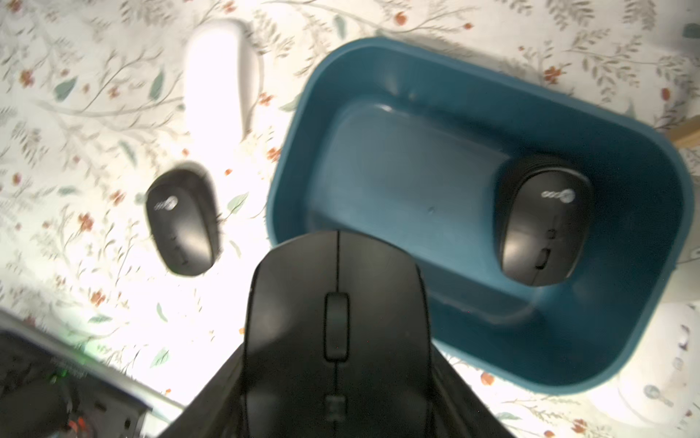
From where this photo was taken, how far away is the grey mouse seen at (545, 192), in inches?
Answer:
About 6.9 inches
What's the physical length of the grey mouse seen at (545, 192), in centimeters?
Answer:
About 9.2 centimeters
